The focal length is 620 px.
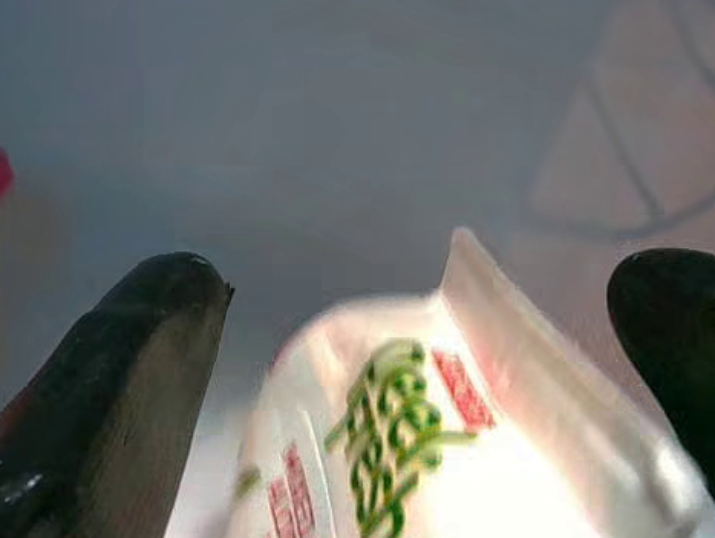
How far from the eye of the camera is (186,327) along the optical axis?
8.1 cm

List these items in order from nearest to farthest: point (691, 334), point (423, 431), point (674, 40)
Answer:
point (691, 334) → point (423, 431) → point (674, 40)

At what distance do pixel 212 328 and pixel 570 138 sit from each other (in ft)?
0.623

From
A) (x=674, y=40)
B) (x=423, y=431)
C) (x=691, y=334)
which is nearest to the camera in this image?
(x=691, y=334)

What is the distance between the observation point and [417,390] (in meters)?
0.106

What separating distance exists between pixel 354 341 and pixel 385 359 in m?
0.011

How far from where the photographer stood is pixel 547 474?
0.086 metres

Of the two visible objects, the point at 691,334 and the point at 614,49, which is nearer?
the point at 691,334

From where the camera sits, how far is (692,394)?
0.080 meters

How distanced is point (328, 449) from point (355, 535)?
0.018m

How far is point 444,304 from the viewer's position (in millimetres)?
124

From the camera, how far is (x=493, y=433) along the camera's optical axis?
0.313 ft

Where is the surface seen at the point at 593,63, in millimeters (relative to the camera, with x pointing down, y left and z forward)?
(-76, -87, 222)

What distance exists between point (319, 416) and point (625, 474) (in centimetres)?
6.1

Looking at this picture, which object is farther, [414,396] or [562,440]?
[414,396]

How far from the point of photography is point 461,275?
4.72 inches

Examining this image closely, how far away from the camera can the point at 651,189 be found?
9.46 inches

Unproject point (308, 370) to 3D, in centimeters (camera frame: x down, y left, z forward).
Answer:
(2.1, 1.0, 13.0)

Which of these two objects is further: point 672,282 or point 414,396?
point 414,396

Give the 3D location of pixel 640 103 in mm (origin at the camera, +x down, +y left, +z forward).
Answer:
(-63, -107, 228)

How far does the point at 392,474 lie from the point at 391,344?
2.6 centimetres

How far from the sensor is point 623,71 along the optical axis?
8.78 inches
